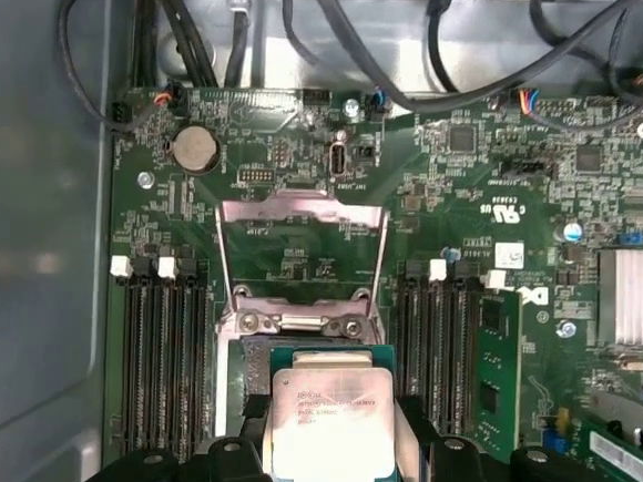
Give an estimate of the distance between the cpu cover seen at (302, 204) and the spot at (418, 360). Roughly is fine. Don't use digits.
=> nine centimetres
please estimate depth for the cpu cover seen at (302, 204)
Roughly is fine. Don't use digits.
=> twenty centimetres
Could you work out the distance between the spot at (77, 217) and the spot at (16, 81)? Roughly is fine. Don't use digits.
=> six centimetres
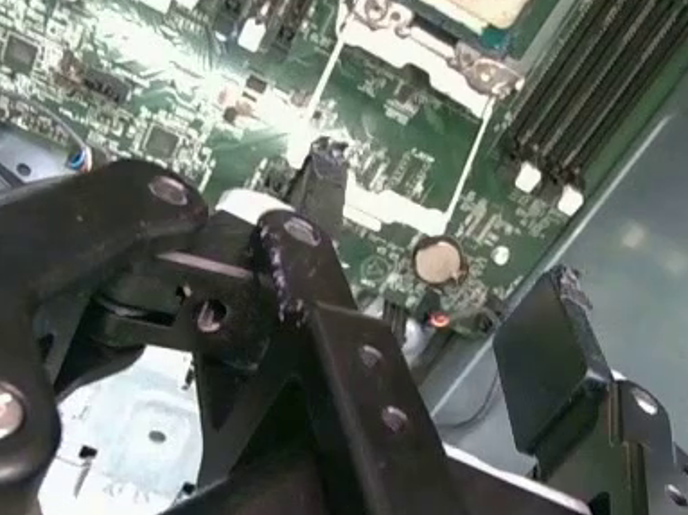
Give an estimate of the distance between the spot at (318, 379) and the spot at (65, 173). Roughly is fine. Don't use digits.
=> twenty-six centimetres
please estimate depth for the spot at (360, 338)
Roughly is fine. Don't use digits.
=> nine centimetres
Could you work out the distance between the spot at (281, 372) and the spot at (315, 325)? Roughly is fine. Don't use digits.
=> one centimetre
